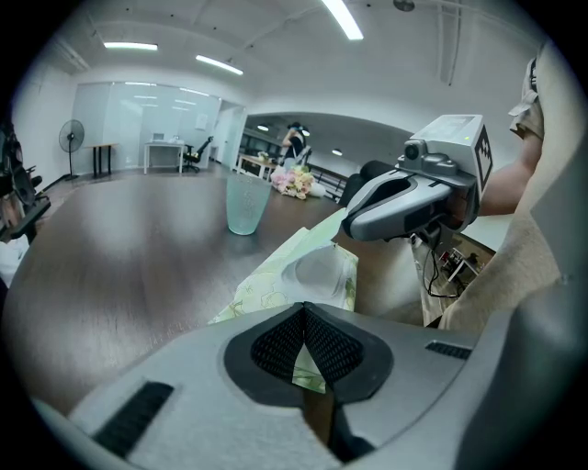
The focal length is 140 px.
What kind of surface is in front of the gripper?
A dark brown tabletop.

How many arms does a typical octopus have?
A typical octopus has eight arms.

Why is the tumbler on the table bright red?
It isn't red; the tumbler is a translucent pale blue-green.

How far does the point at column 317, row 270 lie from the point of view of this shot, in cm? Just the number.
15.1

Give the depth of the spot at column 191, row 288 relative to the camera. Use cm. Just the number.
12.7

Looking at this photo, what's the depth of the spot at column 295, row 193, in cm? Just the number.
63.4

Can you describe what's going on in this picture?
A gripper with black ribbed fingers reaches over a dark brown table, where a pale green patterned cloth or sheet lies near a greenish tumbler. On the right, a person's arm is next to a second grey gripper device with a camera on it. Behind them is a bright room with ceiling lights, a standing fan, desks and someone in the distance.

